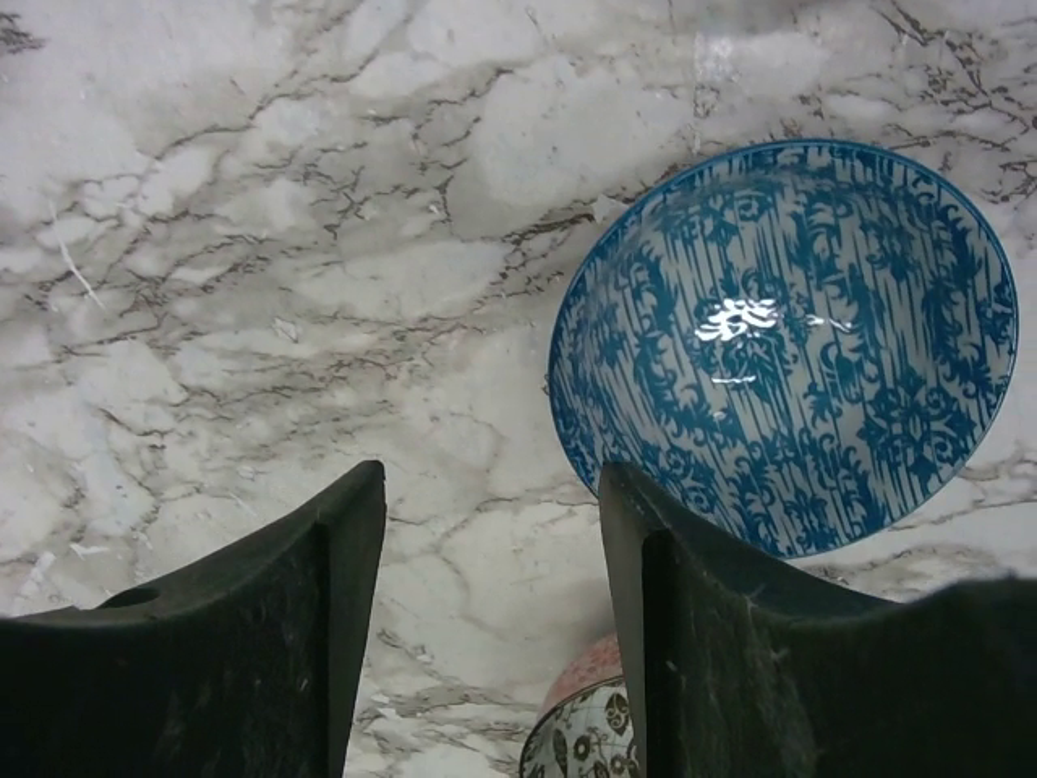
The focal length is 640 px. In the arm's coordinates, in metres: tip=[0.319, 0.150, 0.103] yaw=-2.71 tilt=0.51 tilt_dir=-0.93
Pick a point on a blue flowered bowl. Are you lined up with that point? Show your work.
Blue flowered bowl: pixel (786, 333)
Where the gripper would land: (527, 351)
Offset right in the image ~ 0.085 m
Offset up in the image ~ 0.014 m
Image right, in the arm's axes = (cos(yaw), sin(yaw)) = (cos(-2.71), sin(-2.71)) = (-0.908, -0.418)
Image up, in the arm's axes = (-sin(yaw), cos(yaw)) = (0.418, -0.908)
Move = offset right * image right + offset up * image up = 0.085 * (-0.908, -0.418) + 0.014 * (0.418, -0.908) = (-0.071, -0.048) m
Target = tip + move = (0.319, 0.150) + (-0.071, -0.048) = (0.248, 0.102) m
Distance to move = sqrt((-0.071)**2 + (-0.048)**2) = 0.086 m
Lined up (within 0.02 m)? 0.086 >= 0.02, so no
